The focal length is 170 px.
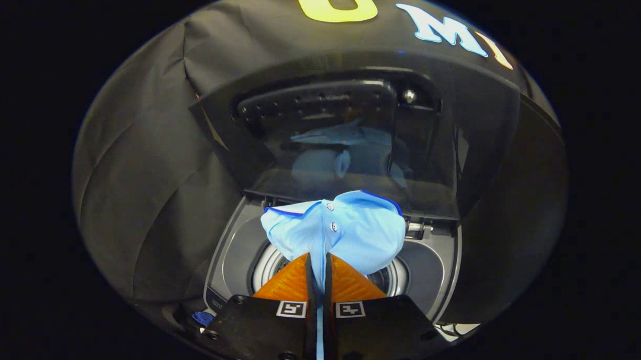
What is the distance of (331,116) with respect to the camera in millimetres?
125

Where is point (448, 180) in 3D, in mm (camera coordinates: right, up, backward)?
(122, 2, -130)

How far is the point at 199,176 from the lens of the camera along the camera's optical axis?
0.527 metres

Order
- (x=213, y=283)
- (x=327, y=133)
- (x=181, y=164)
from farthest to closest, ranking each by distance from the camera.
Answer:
(x=181, y=164)
(x=213, y=283)
(x=327, y=133)

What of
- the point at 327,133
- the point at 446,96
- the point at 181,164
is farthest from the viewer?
the point at 181,164

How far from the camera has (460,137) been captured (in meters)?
0.095

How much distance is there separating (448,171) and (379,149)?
0.070m

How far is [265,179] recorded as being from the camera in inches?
9.32

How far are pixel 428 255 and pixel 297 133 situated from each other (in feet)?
0.696

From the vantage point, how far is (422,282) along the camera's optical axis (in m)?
0.148

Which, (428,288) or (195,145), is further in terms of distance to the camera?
(195,145)

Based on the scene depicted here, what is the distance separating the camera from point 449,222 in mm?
157

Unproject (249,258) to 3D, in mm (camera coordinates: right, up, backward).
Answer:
(-136, -168, -273)

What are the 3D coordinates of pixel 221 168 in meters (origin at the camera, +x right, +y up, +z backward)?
(-0.383, 0.056, -0.584)

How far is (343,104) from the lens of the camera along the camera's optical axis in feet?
0.372

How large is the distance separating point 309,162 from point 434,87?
142 mm

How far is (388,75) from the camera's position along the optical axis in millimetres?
86

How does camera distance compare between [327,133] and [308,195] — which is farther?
[308,195]

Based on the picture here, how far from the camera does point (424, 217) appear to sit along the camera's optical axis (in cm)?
16.4

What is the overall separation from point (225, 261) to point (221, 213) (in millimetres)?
477

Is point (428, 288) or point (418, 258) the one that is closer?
point (428, 288)

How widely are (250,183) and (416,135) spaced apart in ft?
0.813
